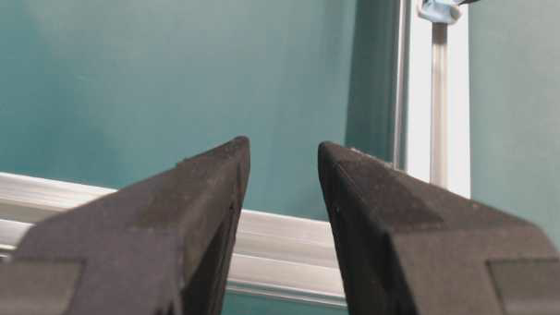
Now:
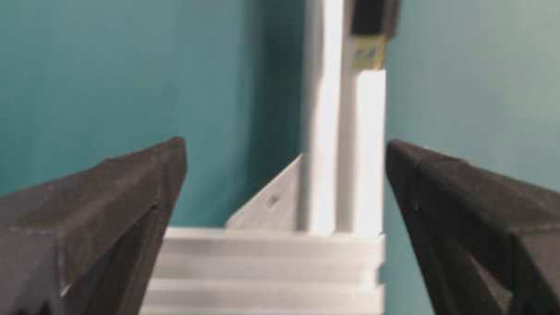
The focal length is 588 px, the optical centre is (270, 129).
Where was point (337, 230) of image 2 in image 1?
hidden
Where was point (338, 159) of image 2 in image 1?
[427, 175]
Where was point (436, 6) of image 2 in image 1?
[503, 74]
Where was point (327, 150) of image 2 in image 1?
[418, 166]
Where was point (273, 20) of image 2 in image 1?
[367, 69]
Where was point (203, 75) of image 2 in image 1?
[306, 105]
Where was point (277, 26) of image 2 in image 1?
[370, 74]
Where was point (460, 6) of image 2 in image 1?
[524, 76]
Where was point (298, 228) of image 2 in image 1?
hidden
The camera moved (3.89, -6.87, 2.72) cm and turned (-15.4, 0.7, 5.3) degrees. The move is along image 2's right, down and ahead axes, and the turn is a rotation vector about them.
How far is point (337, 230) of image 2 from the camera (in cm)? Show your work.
Same point in image 1: hidden, so can't triangulate
Depth by eye ≈ 22.9 cm
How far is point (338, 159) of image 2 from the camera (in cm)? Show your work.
Same point in image 1: (427, 175)
Lens distortion: small
With the camera's turn undone = (427, 175) rotated by (15.4, -0.7, -5.3) degrees = (418, 1)
Shift in y = 1 − 159 = -158 px
Pixels from centre = 1 − 129 = -128 px
Depth = (focal length × move down − pixels from centre × move ahead) / shift = (588 × (-6.87) − (-128) × 2.72) / (-158) = (-4039.56 − (-348.16)) / (-158) = -3691.4 / (-158) = 23.4 cm
